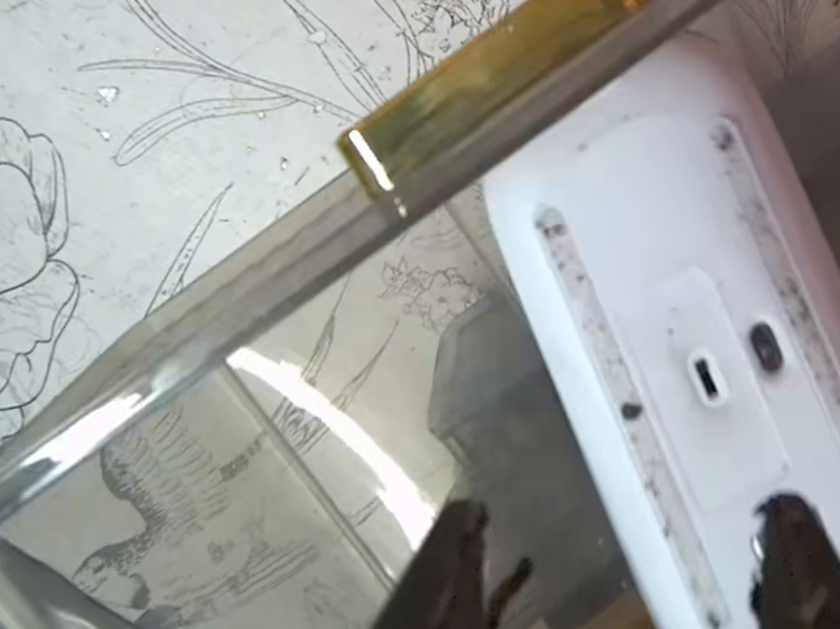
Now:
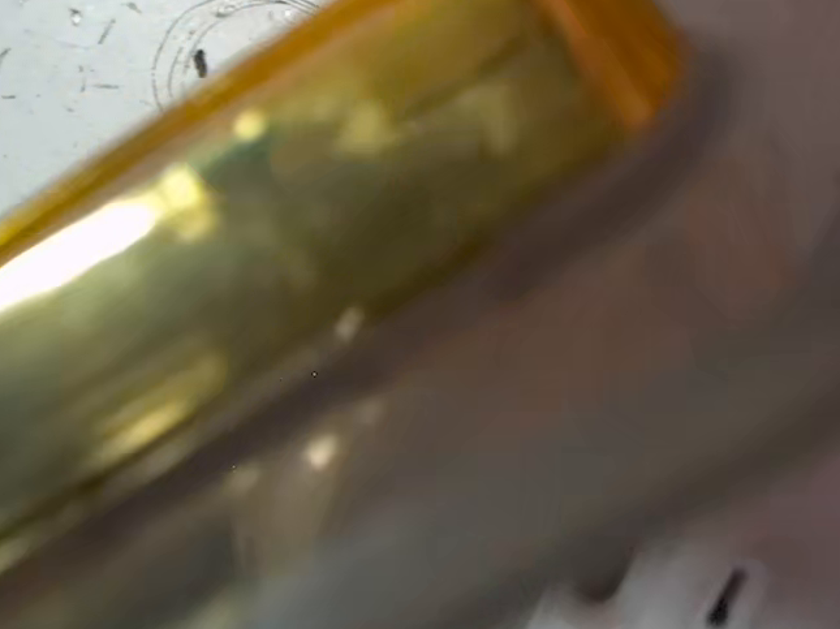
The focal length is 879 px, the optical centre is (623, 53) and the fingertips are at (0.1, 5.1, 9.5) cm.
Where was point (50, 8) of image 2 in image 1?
[268, 156]
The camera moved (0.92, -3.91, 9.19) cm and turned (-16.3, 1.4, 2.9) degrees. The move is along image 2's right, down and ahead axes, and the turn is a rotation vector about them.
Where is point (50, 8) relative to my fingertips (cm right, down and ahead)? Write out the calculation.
In image 1: (268, 156)
Lens distortion: small
Without the rotation = (268, 156) rotated by (16.3, -1.4, -2.9) degrees = (240, -77)
Shift in x = 240 − 50 = 190 px
Pixels from centre = 240 − 623 = -383 px
Depth = (focal length × move right − pixels from centre × move ahead) ÷ shift = (879 × 0.92 − (-383) × 9.19) ÷ 190 = (808.68 − (-3519.77)) ÷ 190 = 4328.45 ÷ 190 = 22.8 cm
Right of the camera = (x − centre x) × depth ÷ focal length = (50 − 623) × 22.8 ÷ 879 = -14.9 cm
Down from the camera = (y − centre y) × depth ÷ focal length = (8 − 53) × 22.8 ÷ 879 = -1.2 cm
From the fingertips = (right, down, depth) − fingertips = (-14.9, -1.2, 22.8) − (0.1, 5.1, 9.5) = (-15.0, -6.3, 13.3) cm
Between the fingers? no
